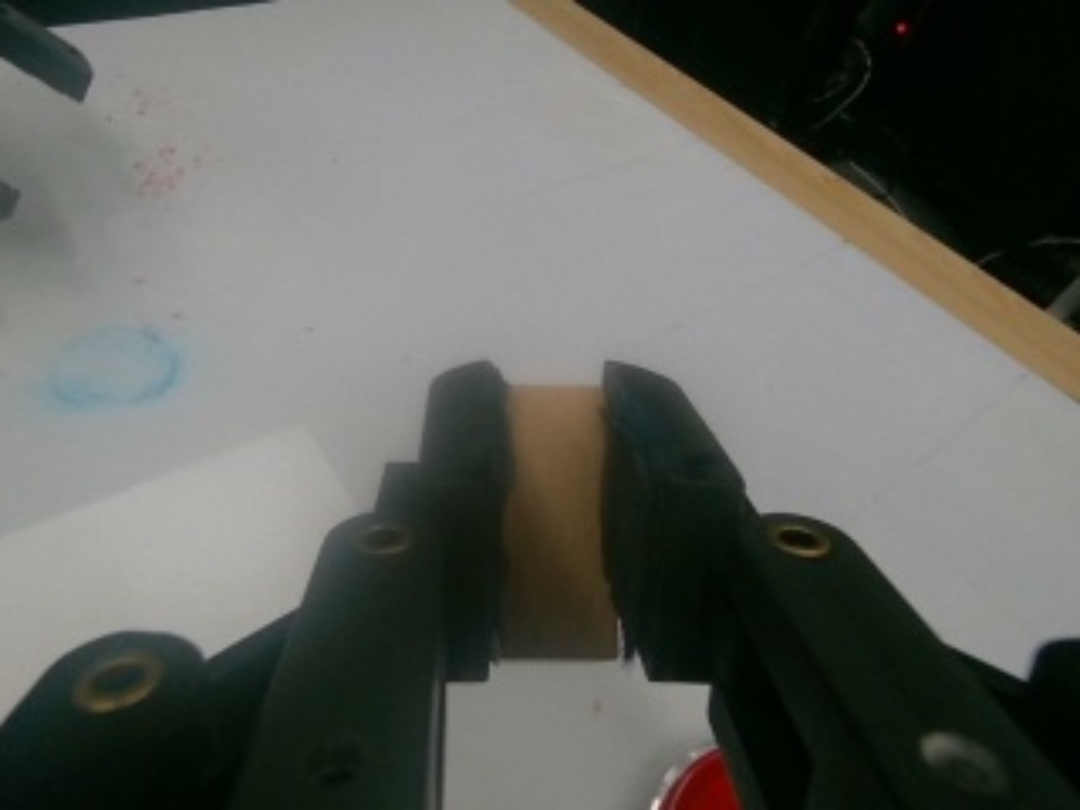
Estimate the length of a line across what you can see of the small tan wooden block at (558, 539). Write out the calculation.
Actual span ≈ 3.5 cm
Edge pixels: (558, 389), (558, 656)
Apparent span = 656 − 389 = 267 px
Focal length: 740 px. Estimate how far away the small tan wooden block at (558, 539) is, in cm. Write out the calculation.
Distance = focal length × actual span ÷ apparent span = 740 × 3.5 ÷ 267 = 9.7 cm
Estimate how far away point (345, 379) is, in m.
0.307
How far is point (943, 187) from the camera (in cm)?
161.3
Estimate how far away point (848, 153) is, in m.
1.745
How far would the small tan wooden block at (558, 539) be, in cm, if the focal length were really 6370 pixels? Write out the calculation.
Distance = focal length × actual span ÷ apparent span = 6370 × 3.5 ÷ 267 = 83.5 cm
